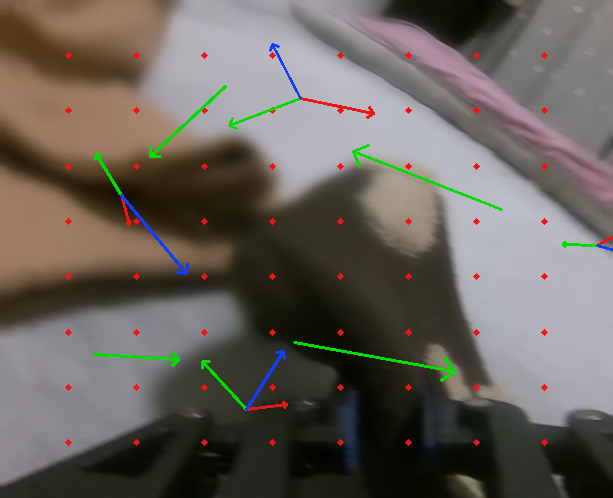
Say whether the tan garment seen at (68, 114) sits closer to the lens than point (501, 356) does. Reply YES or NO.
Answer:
YES.
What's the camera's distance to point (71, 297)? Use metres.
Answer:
0.19
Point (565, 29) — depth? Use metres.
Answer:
1.96
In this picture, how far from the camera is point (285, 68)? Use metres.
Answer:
0.71
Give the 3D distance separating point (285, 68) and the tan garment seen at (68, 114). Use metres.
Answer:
0.52
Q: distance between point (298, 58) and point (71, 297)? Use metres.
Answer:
0.72
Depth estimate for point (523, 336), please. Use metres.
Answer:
0.35
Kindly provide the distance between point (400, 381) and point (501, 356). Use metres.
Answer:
0.22
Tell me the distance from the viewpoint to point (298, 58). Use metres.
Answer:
0.82
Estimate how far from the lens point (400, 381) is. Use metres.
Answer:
0.12
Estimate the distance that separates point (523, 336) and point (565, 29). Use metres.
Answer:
2.20
